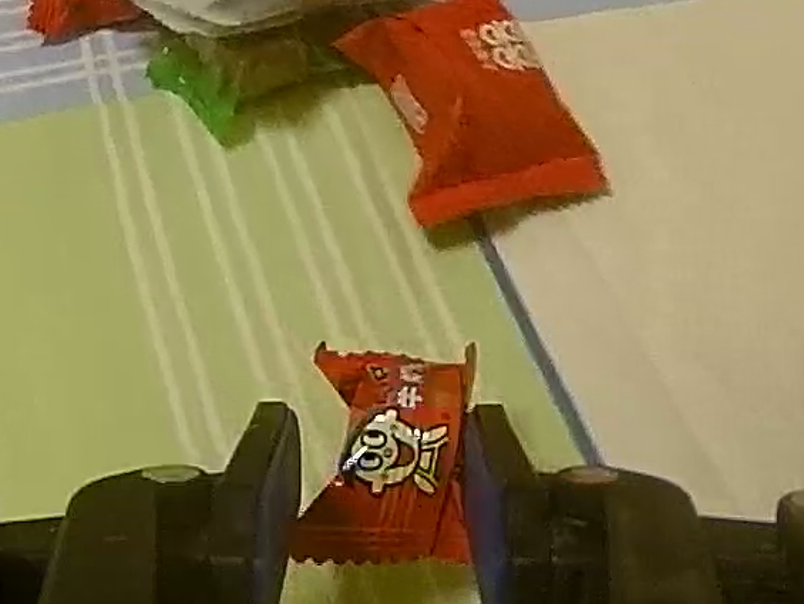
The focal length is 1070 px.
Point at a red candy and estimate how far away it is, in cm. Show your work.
Pixel: (495, 138)
Opposite edges: (425, 5), (513, 203)
Size in pixels = sqrt((513 - 425)**2 + (203 - 5)**2) = 217 px
Physical size ~ 5.3 cm
Depth = focal length * physical size / size in pixels = 1070 * 5.3 / 217 = 26.1 cm
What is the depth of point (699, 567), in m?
0.083
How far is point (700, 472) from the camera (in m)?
0.207
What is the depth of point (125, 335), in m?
0.217
